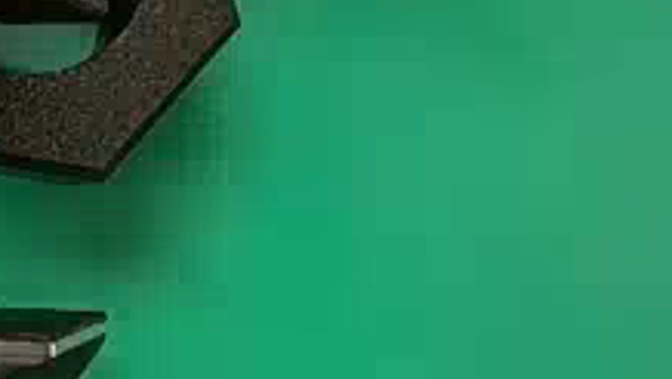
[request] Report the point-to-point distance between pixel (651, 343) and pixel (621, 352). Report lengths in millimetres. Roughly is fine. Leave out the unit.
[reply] 22
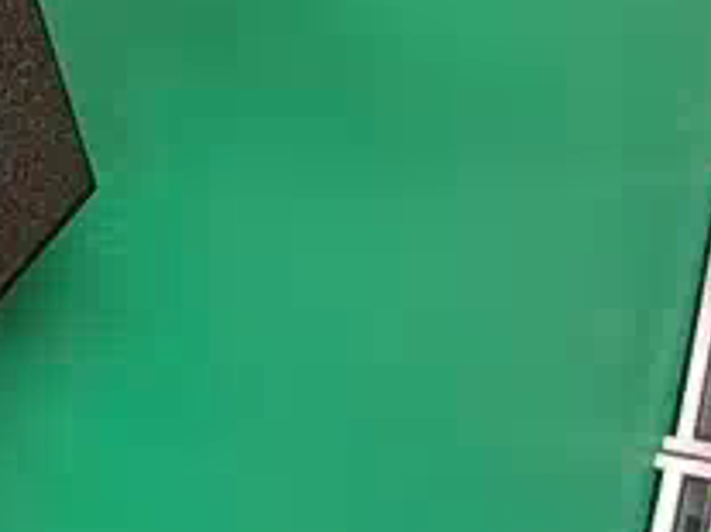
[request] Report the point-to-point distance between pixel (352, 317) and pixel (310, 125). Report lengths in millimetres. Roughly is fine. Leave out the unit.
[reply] 80
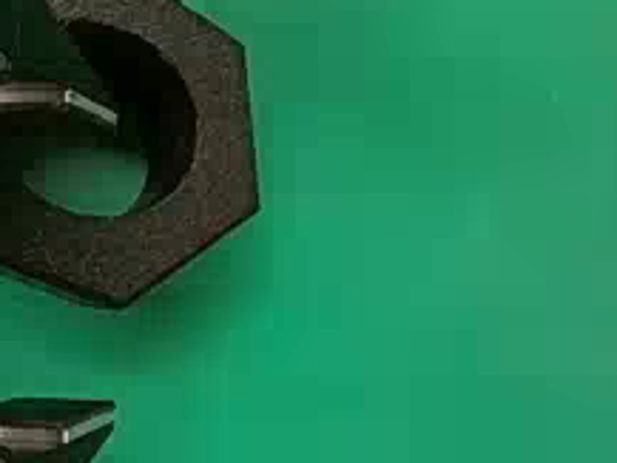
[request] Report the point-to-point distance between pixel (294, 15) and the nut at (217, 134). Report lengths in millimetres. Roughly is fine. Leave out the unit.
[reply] 97
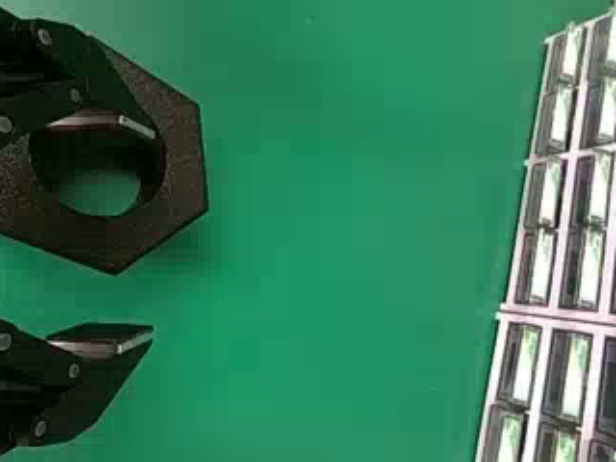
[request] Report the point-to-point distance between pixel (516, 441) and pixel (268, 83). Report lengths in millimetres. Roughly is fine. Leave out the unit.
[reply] 360
